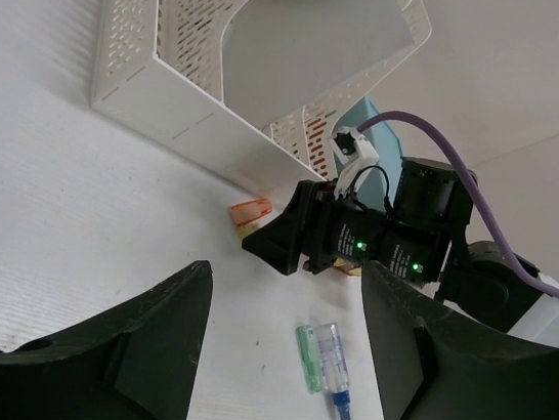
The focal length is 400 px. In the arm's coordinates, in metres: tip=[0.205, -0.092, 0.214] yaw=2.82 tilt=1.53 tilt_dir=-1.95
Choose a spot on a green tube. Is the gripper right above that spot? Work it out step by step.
Green tube: pixel (307, 339)
Going straight down, the gripper lands at: (11, 363)
Gap right in the image ≈ 0.325 m
Gap up in the image ≈ 0.105 m
Image right, in the arm's axes = (cos(yaw), sin(yaw)) = (cos(2.82), sin(2.82)) = (-0.949, 0.316)
Image up, in the arm's axes = (-sin(yaw), cos(yaw)) = (-0.316, -0.949)
Move = gap right × image right + gap up × image up = 0.325 × (-0.949, 0.316) + 0.105 × (-0.316, -0.949) = (-0.342, 0.003) m
New position = tip + move = (0.205, -0.092) + (-0.342, 0.003) = (-0.137, -0.089) m
Length of the move = √((-0.342)² + 0.003²) = 0.342 m
Lined up (within 0.02 m)? 0.342 ≥ 0.02, so no
